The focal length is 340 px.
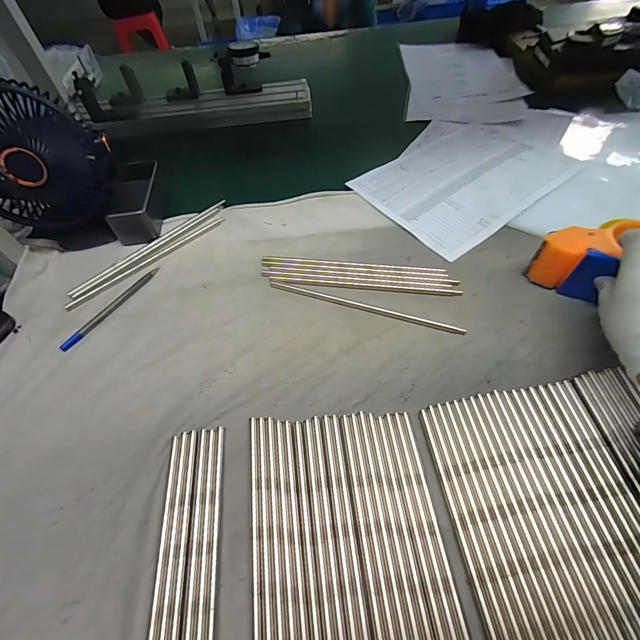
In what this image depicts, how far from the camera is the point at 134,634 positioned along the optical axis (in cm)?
23.5

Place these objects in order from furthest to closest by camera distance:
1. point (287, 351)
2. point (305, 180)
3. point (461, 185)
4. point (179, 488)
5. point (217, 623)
point (305, 180), point (461, 185), point (287, 351), point (179, 488), point (217, 623)

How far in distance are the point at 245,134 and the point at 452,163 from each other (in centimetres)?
46.6

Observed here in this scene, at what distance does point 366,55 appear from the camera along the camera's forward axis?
0.827 metres

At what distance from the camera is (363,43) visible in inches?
34.10

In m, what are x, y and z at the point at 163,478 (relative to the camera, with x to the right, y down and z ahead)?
(-0.135, 0.137, 0.293)

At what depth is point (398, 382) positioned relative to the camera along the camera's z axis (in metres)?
0.333

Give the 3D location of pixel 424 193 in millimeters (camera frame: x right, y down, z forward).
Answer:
(153, -185, 498)

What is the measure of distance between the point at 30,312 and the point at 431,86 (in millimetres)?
811

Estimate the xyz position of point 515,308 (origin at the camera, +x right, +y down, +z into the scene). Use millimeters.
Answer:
(217, -13, 377)

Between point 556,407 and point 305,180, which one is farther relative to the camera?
point 305,180

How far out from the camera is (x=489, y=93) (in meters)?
0.674

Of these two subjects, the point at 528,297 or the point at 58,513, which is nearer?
the point at 58,513

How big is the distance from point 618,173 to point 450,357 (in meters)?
0.410

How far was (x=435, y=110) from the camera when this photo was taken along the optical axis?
64.7cm

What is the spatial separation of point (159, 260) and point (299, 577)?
1.288 feet

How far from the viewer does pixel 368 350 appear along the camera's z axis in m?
0.352

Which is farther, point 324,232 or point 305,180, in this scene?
point 305,180

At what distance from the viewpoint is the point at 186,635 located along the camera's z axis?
23.3 centimetres

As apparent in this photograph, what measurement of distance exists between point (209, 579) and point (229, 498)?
0.176 ft

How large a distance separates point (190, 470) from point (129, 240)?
0.331 metres

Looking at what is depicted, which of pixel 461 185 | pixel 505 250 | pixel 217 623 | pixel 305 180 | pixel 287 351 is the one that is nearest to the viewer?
pixel 217 623

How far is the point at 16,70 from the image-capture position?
518 millimetres
